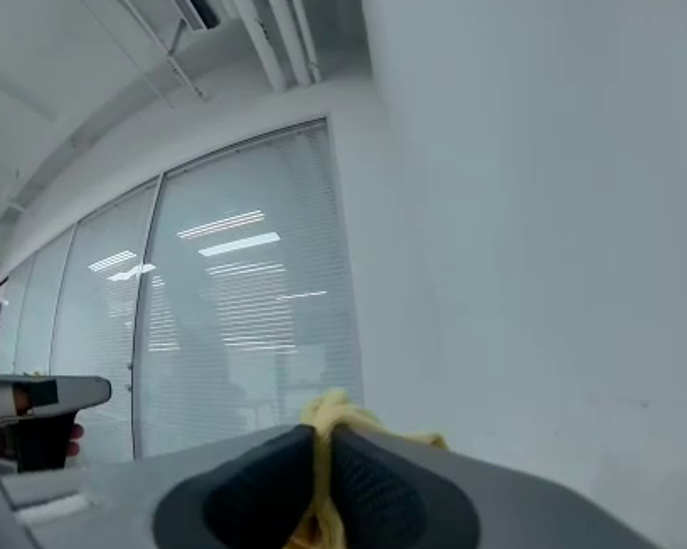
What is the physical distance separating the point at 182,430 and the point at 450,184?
1.24 m

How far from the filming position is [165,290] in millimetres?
1047

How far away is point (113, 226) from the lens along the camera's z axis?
1.31 metres

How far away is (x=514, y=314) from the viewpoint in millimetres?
319

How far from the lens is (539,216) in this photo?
0.796 feet

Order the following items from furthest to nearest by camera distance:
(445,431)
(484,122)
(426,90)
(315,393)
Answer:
(315,393)
(445,431)
(426,90)
(484,122)

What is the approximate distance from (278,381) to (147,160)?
68.11 inches

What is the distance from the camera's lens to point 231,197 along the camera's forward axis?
1.16m

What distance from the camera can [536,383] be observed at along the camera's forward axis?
0.26 m

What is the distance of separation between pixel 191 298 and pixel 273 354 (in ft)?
1.58

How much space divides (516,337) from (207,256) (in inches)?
45.17

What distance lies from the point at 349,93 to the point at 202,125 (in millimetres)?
937

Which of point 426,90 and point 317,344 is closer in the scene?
point 426,90

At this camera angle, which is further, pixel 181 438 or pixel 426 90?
pixel 181 438

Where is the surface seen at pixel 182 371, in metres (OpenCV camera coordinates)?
(-0.673, 0.397, 0.897)

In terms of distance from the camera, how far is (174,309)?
1004mm

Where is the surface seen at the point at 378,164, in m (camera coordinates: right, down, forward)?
(0.148, -0.466, 1.042)

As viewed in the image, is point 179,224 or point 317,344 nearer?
point 317,344

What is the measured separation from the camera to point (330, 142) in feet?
3.73

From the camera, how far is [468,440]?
0.50 metres

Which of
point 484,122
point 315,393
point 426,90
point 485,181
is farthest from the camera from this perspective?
point 315,393

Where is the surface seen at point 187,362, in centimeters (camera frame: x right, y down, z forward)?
(-64.7, 36.0, 90.6)

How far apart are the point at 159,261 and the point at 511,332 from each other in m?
1.42
